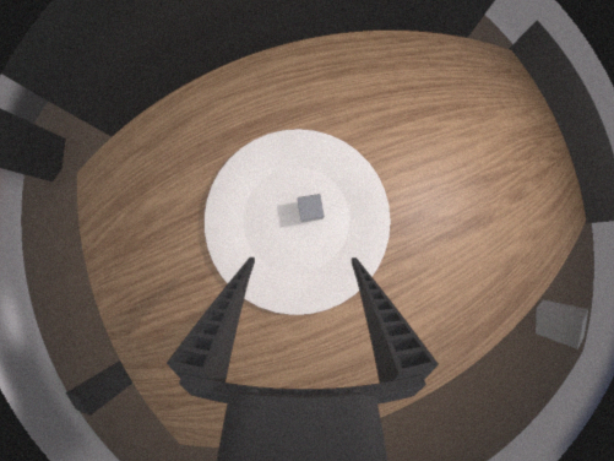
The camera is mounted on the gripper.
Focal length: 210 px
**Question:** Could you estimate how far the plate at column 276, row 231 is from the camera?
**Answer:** About 10 inches.

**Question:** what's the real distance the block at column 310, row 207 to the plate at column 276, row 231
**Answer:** About 2 inches.

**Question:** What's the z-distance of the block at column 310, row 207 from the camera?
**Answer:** About 9 inches.

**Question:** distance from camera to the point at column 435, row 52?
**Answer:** About 11 inches.

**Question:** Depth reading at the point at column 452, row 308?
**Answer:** About 10 inches.

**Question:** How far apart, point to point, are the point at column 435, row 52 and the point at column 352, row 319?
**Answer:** About 22 inches.

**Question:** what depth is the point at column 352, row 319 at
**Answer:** About 10 inches.

